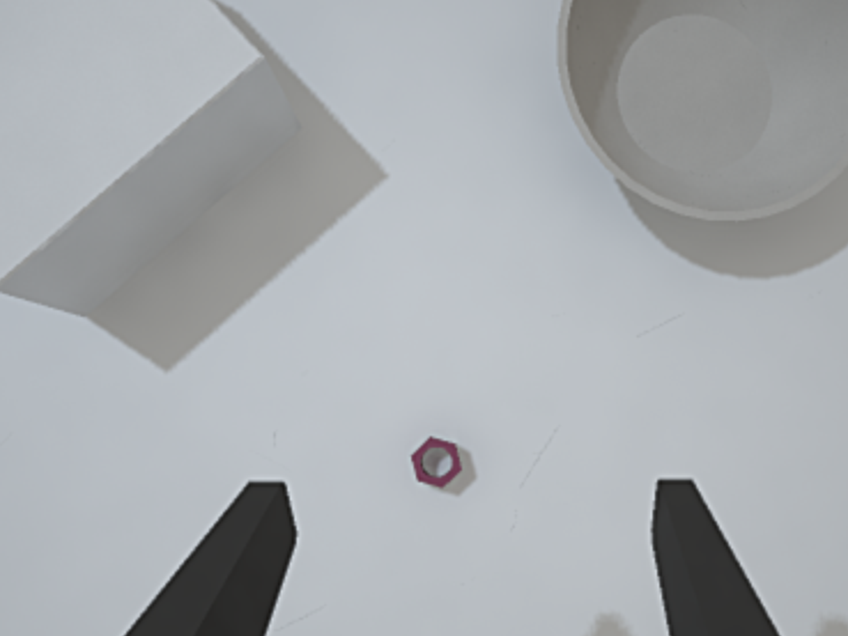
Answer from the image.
Tell me the distance from the camera to point [814, 8].

25.0 centimeters

Advance the TCP 10 centimeters along its approach direction: would it remain short of the bowl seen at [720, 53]? Write 1 for yes and 0 for no.

1

The nut closer than 20 centimeters to the fingertips? Write 1 for yes and 0 for no.

1

Left/right offset of the bowl with respect to the end effector?

8.1 centimeters to the right

